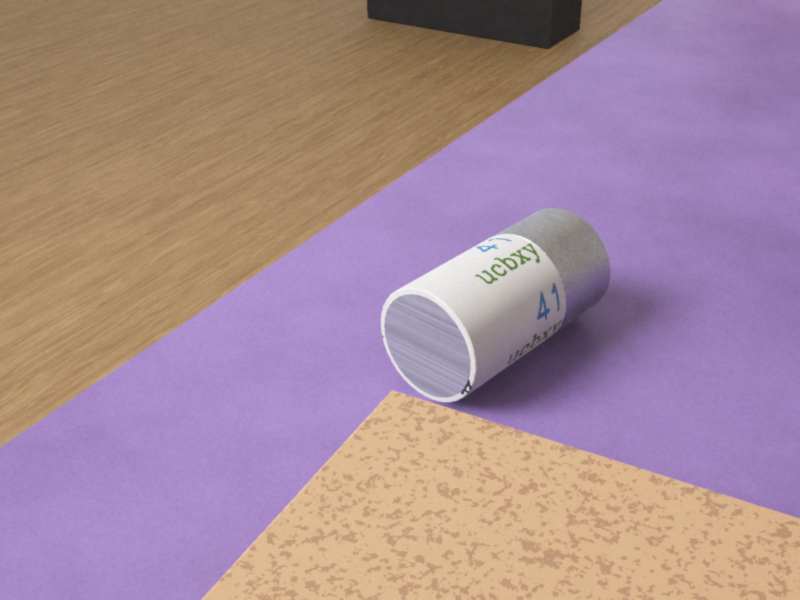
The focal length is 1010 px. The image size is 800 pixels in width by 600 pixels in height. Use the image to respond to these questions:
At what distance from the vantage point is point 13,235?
1.785 metres

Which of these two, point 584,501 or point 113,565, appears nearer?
point 584,501

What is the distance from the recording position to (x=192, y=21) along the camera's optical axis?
2.927 m

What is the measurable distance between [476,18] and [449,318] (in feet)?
8.774

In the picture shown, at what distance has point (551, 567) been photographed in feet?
0.468

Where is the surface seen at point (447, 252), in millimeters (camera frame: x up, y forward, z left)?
(13, 271, -13)

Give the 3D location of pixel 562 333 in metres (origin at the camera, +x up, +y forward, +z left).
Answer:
(-0.008, 0.237, -0.038)

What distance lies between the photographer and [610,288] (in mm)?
254

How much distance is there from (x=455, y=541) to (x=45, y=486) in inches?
3.45

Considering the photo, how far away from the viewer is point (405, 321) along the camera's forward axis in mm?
210

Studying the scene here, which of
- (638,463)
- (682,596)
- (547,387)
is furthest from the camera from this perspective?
(547,387)

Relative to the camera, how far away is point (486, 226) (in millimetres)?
284

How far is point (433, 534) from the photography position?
14.8 centimetres

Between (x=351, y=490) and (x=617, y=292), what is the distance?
0.389 feet

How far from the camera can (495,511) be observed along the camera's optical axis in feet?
0.500

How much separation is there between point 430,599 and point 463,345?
7.1 centimetres

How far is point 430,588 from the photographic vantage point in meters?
0.139

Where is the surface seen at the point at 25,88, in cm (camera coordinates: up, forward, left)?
(50.9, 244.2, 90.2)

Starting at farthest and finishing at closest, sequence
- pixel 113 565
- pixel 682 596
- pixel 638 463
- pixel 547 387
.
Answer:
pixel 547 387
pixel 638 463
pixel 113 565
pixel 682 596

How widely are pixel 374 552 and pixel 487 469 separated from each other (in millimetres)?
25

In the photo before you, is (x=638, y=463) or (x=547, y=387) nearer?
(x=638, y=463)

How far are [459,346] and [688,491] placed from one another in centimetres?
6.0
